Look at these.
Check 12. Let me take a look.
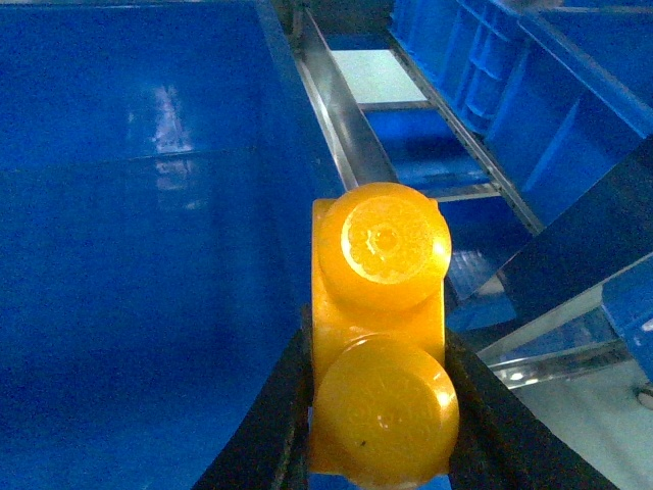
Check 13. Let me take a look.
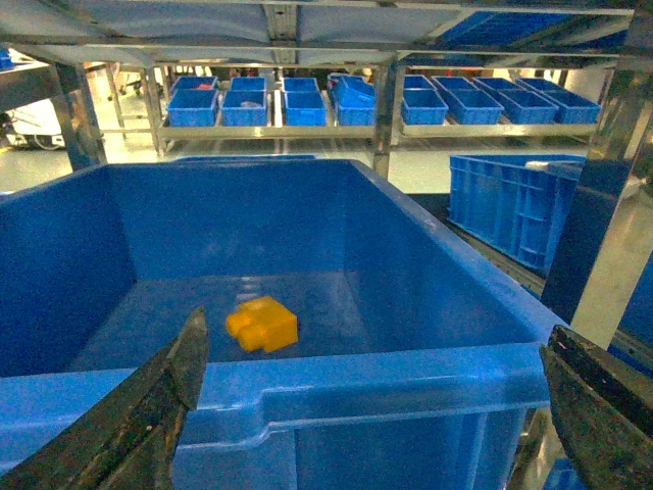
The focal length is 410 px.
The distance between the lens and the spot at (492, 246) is 79.5 cm.
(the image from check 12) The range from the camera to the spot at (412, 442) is 7.2 cm.
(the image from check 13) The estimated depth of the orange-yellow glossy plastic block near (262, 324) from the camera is 41.8 cm.
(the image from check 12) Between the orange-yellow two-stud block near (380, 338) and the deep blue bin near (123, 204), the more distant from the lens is the deep blue bin.
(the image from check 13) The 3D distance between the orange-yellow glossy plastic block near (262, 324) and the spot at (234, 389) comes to 29.7 cm.
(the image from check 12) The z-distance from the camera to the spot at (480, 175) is 61.5 cm.
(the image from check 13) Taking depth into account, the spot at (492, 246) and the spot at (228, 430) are 75.4 cm apart.
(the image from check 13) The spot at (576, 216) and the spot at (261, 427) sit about 24.7 cm from each other.
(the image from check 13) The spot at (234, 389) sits 12.6 cm from the camera.
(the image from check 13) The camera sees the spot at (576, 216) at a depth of 27.2 cm.
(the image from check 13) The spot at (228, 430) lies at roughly 12.2 cm from the camera.
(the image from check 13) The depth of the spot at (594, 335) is 29.4 cm.
